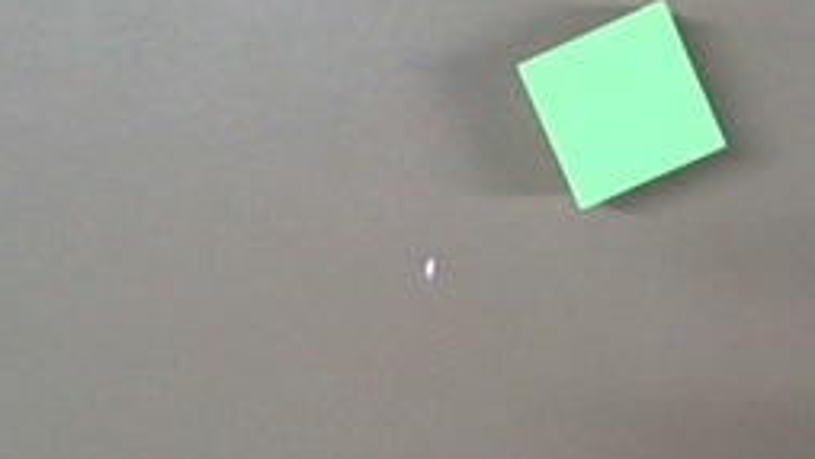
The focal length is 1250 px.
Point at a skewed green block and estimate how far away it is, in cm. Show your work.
Pixel: (617, 94)
Endpoints: (550, 137), (694, 73)
Span in the image = √((694 − 550)² + (137 − 73)²) = 158 px
Actual span ≈ 6.0 cm
Distance = focal length × actual span / span in the image = 1250 × 6.0 / 158 = 47.5 cm
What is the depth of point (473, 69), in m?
0.529
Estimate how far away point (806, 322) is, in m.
0.551
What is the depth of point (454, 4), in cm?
52.5
